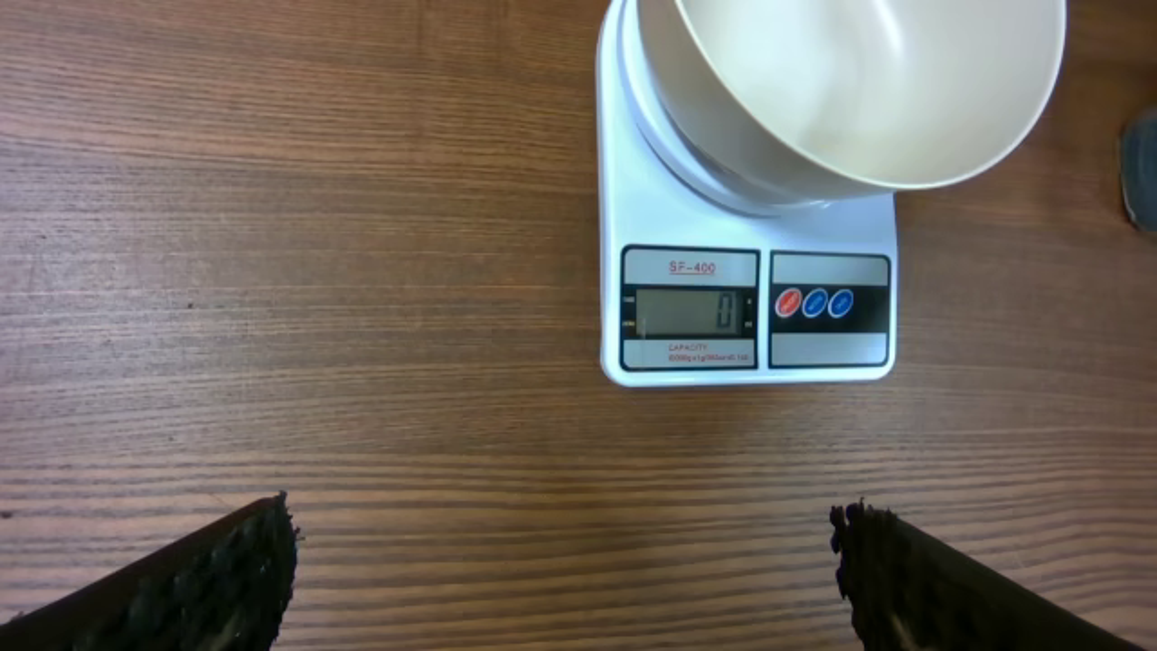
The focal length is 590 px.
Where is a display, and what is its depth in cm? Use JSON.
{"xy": [673, 310], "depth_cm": 26.2}
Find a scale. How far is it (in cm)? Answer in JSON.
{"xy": [749, 270], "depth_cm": 27.0}
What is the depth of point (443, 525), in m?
0.249
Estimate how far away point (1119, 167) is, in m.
0.366
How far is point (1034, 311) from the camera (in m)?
0.338
